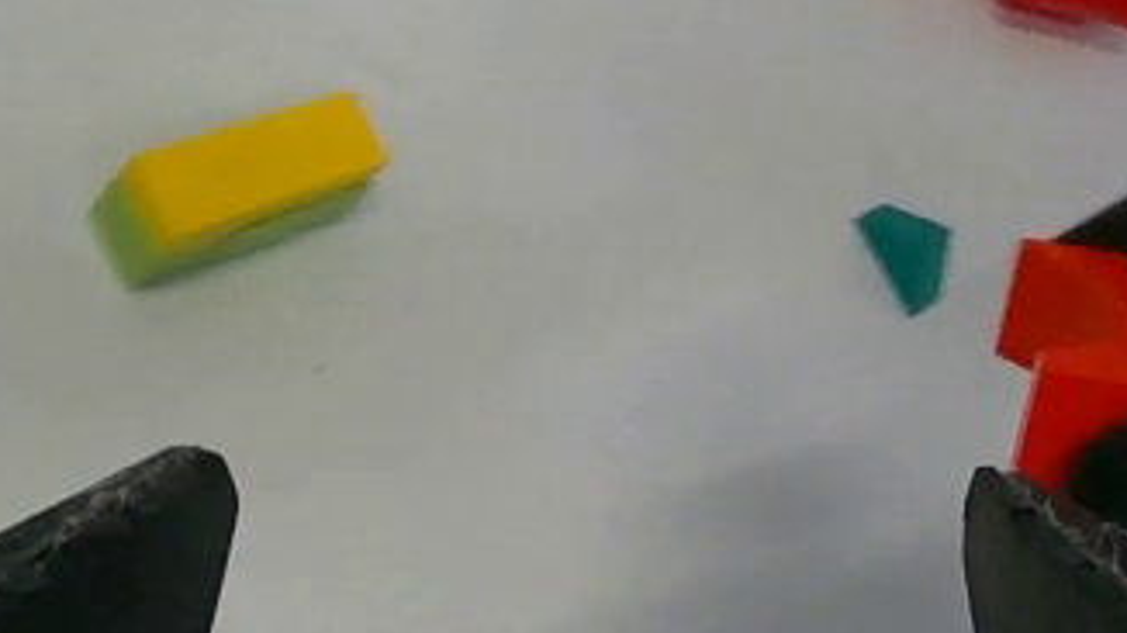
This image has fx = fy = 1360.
Moving the teal wedge toward the yellow-green bar: is that a move to the left or to the right in this view?
left
To get the teal wedge over to the yellow-green bar, would it have to move closer to the camera or farther from the camera?
closer
